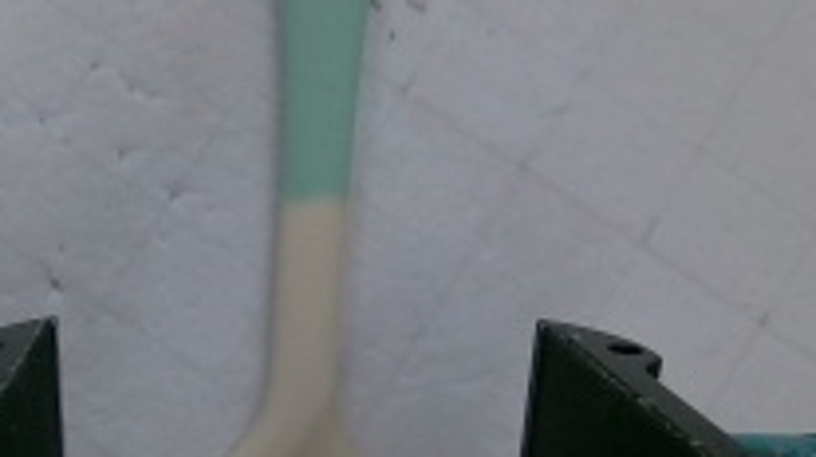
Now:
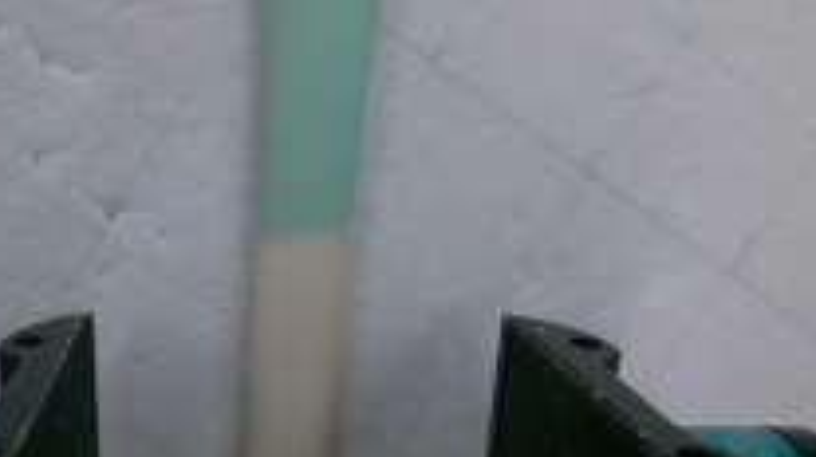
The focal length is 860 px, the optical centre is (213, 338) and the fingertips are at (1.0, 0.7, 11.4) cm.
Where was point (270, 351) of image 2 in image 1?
[289, 295]
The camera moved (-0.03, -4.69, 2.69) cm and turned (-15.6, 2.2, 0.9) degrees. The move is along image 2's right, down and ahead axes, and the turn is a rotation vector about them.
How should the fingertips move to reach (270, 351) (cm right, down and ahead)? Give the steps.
In image 1: (289, 295)
Lens distortion: small
With the camera's turn undone = (289, 295) rotated by (15.6, -2.2, -0.9) degrees = (256, 50)
Parallax in y = 50 − 351 = -301 px
Pixels from centre = 50 − 338 = -288 px
Depth = (focal length × move down − pixels from centre × move ahead) / parallax = (860 × (-4.69) − (-288) × 2.69) / (-301) = (-4033.4 − (-774.72)) / (-301) = -3258.68 / (-301) = 10.8 cm
Right of the camera = (x − centre x) × depth / focal length = (270 − 213) × 10.8 / 860 = 0.7 cm
Down from the camera = (y − centre y) × depth / focal length = (351 − 338) × 10.8 / 860 = 0.2 cm
Offset = (right, down, depth) − fingertips = (0.7, 0.2, 10.8) − (1.0, 0.7, 11.4) = (-0.3, -0.5, -0.6) cm
Between the fingers? yes
